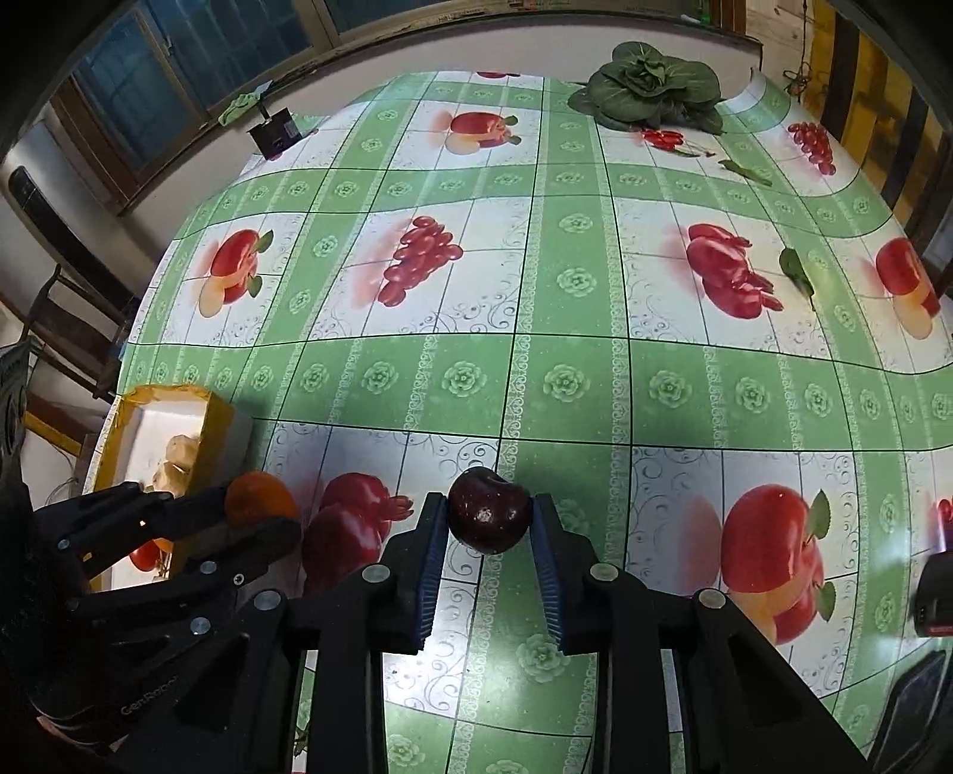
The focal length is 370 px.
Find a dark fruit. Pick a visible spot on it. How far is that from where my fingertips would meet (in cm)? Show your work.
Where the fingertips would meet: pixel (489, 510), depth: about 12.9 cm
Dark fruit: pixel (491, 511), depth: about 10.9 cm
Forward = object depth - fingertip depth = 10.9 - 12.9 = -2.0 cm
Right of the fingertips: about 0.0 cm
Down from the fingertips: about -0.6 cm
Distance = sqrt(forward^2 + right^2 + down^2) = sqrt((-2.0)^2 + 0.0^2 + (-0.6)^2) = 2.1 cm
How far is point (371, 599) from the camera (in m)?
0.069
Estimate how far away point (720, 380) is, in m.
0.162
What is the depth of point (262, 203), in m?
0.269
